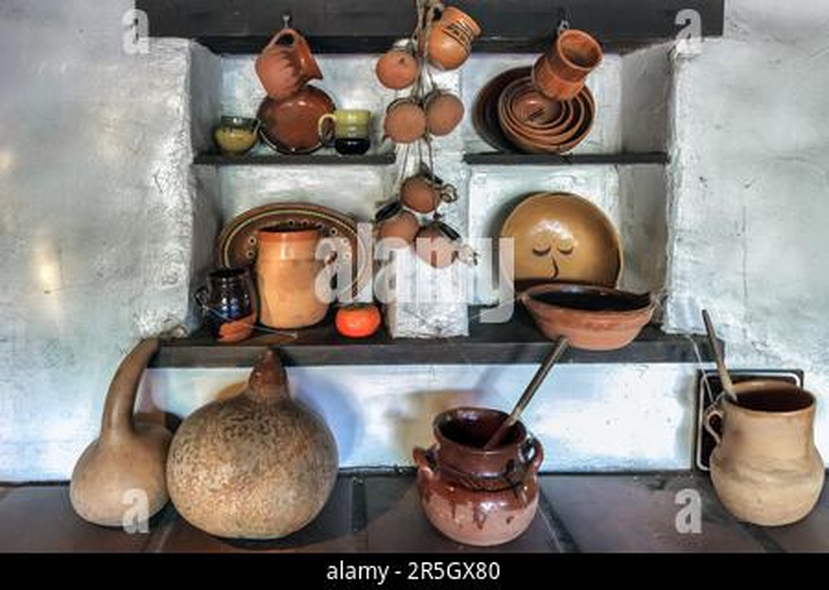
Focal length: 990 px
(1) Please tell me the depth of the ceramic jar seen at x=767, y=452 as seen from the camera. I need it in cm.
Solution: About 153.5 cm
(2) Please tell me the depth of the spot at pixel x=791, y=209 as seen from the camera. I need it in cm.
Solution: About 166.0 cm
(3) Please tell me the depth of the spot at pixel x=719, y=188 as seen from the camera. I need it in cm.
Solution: About 164.8 cm
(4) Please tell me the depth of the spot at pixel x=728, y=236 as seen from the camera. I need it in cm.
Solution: About 166.2 cm
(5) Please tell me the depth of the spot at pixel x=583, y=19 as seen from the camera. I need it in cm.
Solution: About 159.3 cm
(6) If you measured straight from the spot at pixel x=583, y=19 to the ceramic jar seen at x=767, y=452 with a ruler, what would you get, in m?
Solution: About 0.744 m
